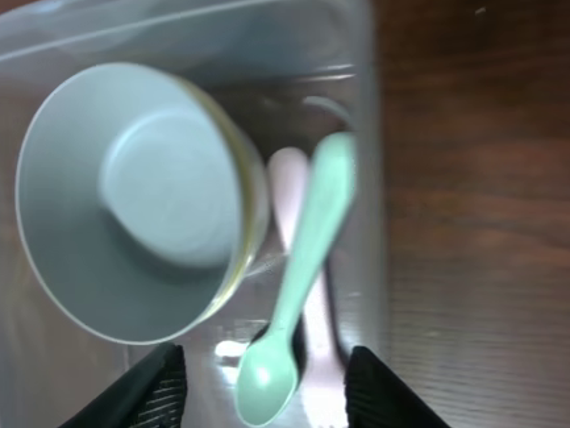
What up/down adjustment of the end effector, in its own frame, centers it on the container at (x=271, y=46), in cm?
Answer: up 6.3
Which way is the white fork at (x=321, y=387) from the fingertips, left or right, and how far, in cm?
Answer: right 3.1
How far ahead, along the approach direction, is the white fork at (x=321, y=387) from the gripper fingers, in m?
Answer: 0.095
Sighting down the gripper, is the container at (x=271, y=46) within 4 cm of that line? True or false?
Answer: False.
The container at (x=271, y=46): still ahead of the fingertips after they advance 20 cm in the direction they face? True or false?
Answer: False.
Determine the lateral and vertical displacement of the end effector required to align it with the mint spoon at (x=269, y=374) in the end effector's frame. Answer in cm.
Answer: right 0.4, down 9.3
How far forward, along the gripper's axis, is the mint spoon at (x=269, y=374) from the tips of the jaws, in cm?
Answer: 9.8
